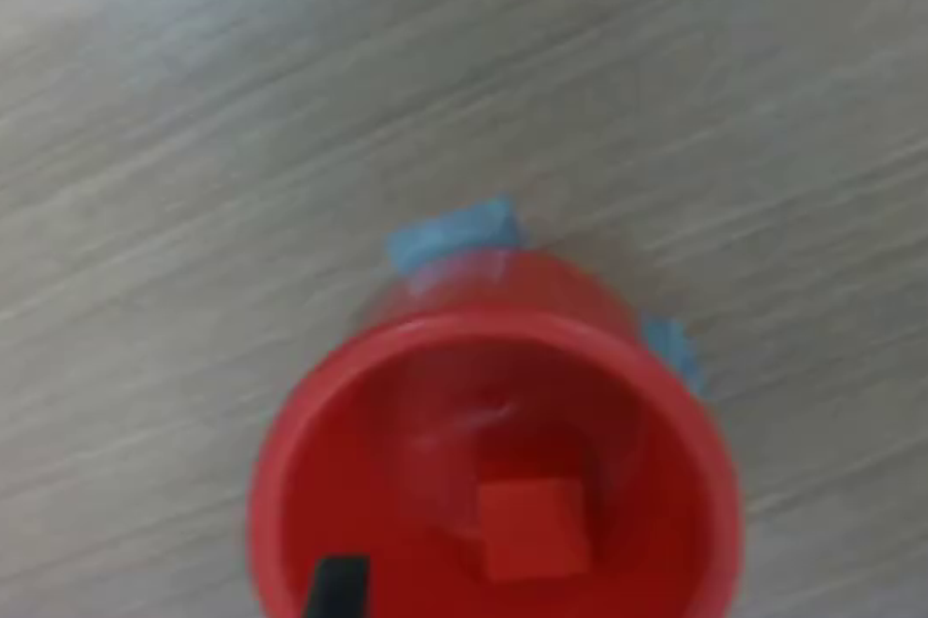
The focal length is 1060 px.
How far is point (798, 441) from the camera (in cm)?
27.6
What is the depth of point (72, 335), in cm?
28.1
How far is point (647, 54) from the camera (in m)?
0.255
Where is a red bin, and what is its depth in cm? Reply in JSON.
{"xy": [417, 387], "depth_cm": 27.0}
